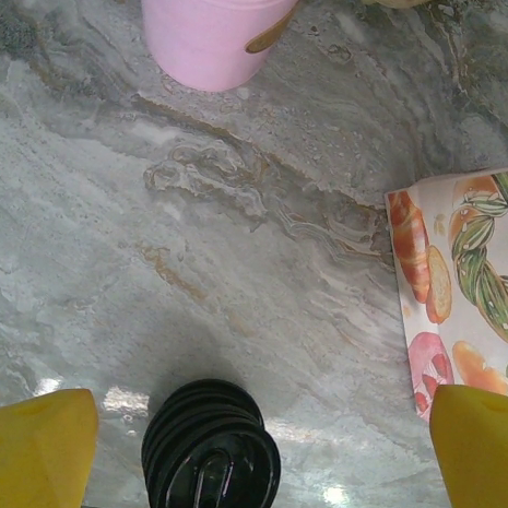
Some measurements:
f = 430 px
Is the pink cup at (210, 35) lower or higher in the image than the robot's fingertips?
higher
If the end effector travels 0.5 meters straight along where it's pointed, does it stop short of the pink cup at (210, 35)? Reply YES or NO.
NO
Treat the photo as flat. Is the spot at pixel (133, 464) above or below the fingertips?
below
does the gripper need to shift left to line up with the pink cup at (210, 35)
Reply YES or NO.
YES
